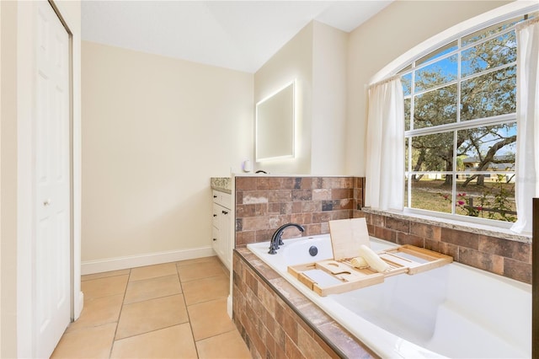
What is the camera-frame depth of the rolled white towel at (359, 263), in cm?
135.0
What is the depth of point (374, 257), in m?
1.331
